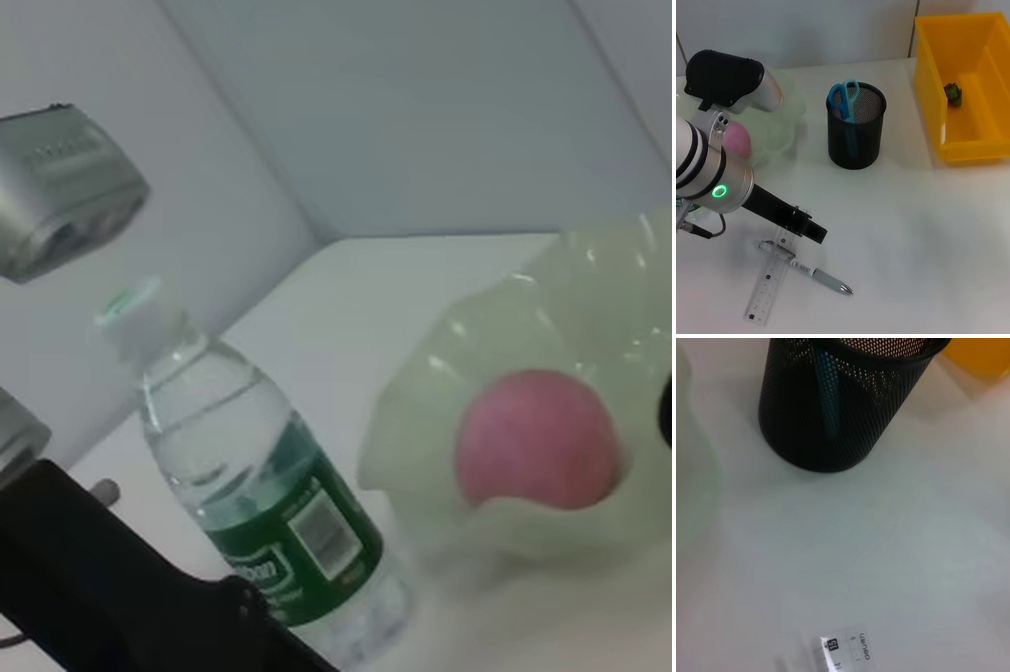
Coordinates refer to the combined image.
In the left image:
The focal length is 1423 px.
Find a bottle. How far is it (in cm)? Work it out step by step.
Position in the image: (272, 506)
Endpoints: (120, 295), (378, 650)
Apparent size = sqrt((378 - 120)^2 + (650 - 295)^2) = 439 px
Actual size: about 17.9 cm
Distance from the camera = focal length * actual size / apparent size = 1423 * 17.9 / 439 = 58.0 cm
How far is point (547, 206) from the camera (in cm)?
83.4
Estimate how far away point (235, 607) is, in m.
0.438
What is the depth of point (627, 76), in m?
0.706
